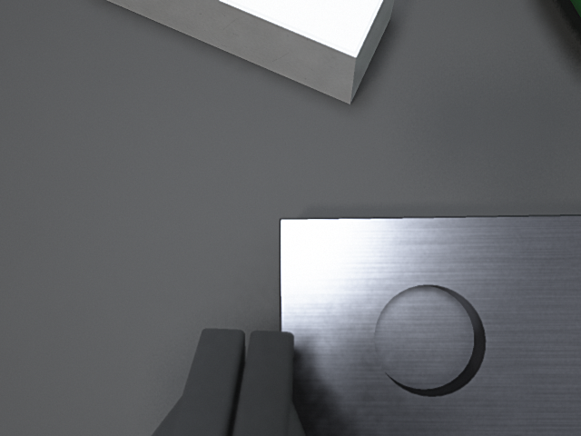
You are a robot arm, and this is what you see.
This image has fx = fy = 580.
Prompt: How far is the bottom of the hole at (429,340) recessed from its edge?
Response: 1.1 cm

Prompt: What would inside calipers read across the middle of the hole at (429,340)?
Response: 2.6 cm

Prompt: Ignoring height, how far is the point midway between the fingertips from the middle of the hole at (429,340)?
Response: 4.0 cm

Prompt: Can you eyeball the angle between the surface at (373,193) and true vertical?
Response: 90 deg

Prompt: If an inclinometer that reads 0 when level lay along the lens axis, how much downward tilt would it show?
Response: 82 deg

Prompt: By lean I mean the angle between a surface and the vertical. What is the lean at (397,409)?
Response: 90 deg

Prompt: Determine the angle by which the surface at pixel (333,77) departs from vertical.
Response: 0 deg

